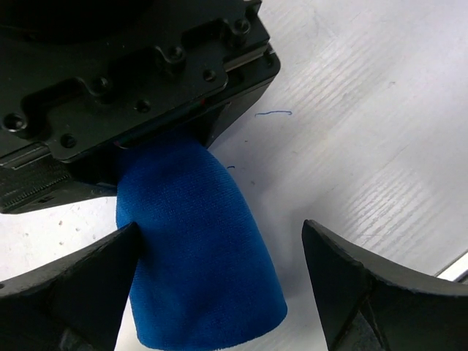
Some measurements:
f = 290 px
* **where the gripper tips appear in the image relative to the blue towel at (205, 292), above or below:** above
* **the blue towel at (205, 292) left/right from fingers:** 7 mm to the left
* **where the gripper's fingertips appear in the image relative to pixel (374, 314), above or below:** above
